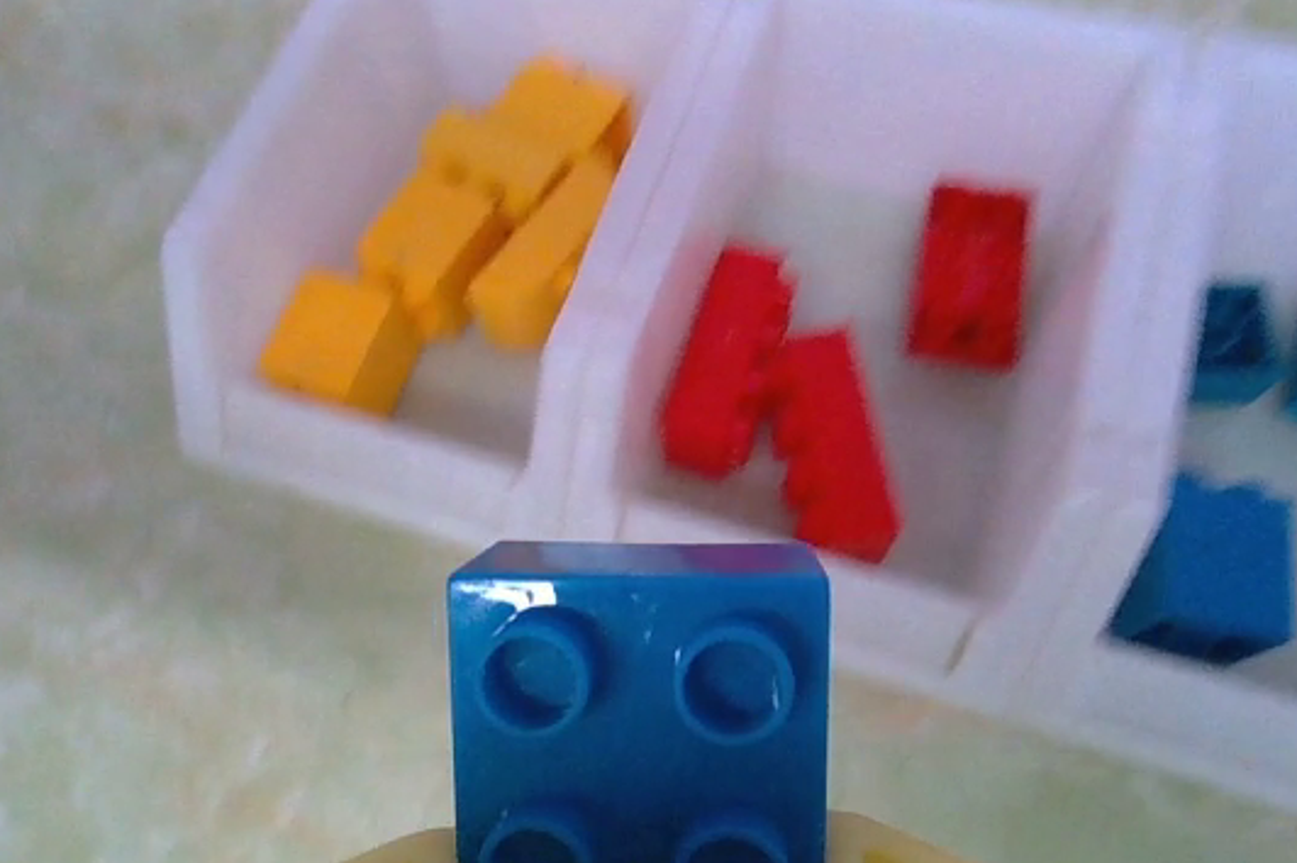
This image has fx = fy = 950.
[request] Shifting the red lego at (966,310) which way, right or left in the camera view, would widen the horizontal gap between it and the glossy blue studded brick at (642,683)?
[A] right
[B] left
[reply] [A] right
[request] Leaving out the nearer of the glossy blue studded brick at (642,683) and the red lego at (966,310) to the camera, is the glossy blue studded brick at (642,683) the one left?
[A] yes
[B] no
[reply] [B] no
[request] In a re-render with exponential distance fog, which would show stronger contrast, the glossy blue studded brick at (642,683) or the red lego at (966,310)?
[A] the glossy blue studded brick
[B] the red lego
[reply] [A] the glossy blue studded brick
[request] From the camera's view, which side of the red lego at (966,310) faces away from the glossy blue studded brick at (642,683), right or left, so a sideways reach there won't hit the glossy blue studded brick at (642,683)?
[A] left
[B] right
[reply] [B] right
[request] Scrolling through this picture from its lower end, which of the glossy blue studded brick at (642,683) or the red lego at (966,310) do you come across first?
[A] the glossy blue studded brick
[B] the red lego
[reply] [A] the glossy blue studded brick
